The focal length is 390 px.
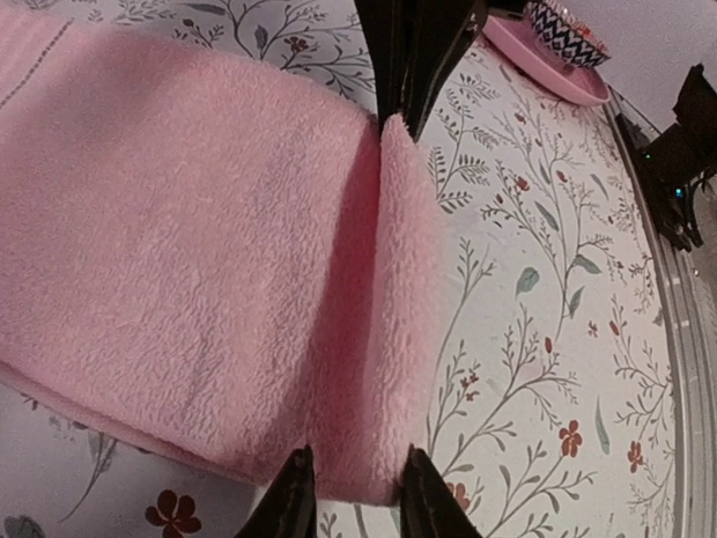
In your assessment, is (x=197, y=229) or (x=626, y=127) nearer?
(x=197, y=229)

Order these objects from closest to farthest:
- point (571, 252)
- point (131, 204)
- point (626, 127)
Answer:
1. point (131, 204)
2. point (571, 252)
3. point (626, 127)

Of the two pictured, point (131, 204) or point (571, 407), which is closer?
point (131, 204)

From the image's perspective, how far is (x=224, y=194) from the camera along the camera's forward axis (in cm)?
13.4

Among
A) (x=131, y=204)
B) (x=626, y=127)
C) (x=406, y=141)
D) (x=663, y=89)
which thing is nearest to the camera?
(x=131, y=204)

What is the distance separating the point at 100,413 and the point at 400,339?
0.300 ft

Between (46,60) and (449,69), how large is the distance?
0.193m

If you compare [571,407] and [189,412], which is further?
[571,407]

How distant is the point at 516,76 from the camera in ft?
1.043

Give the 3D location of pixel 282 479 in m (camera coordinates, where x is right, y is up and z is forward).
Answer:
(-0.016, -0.045, 0.075)

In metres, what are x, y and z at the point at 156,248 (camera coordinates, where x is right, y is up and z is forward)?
(-0.066, 0.007, 0.117)

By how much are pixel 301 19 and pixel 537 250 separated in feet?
0.698

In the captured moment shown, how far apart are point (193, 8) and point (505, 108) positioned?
0.772ft

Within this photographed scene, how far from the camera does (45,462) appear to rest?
0.082 metres

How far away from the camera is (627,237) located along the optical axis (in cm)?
26.6

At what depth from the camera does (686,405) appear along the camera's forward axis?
0.209m

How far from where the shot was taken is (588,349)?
0.617ft

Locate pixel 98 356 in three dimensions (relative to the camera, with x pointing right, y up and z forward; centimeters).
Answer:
(-7.6, -2.6, 9.7)

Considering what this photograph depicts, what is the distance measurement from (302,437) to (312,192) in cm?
8.8

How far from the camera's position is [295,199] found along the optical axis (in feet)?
0.472

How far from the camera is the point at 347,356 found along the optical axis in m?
0.121

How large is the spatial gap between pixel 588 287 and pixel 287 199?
0.184 meters

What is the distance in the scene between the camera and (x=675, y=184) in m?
0.324
